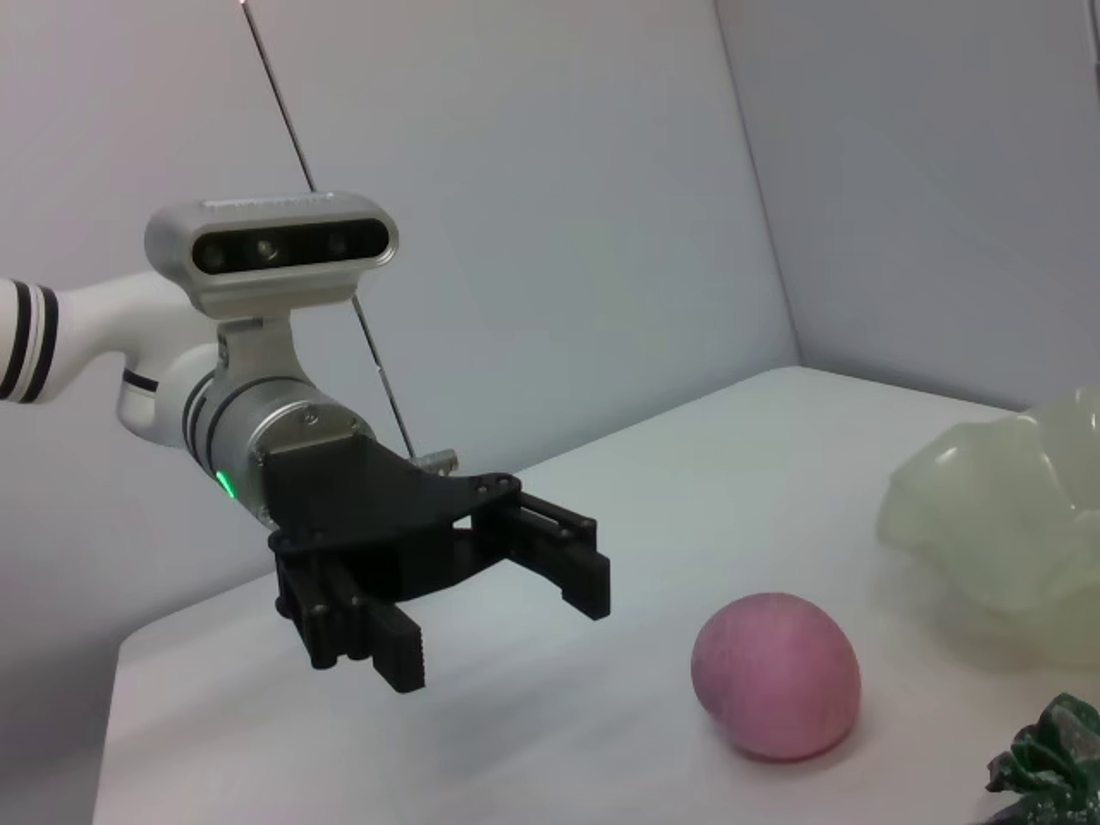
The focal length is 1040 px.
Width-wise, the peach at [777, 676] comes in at 62 mm.
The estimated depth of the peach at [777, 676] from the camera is 401 mm.
